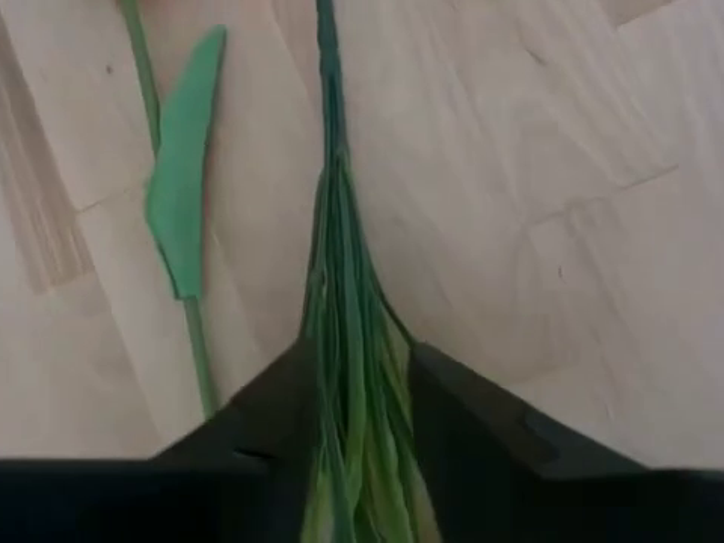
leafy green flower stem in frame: Y.
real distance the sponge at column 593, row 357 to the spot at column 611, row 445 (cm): Not found.
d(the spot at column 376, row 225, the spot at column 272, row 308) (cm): 4.4
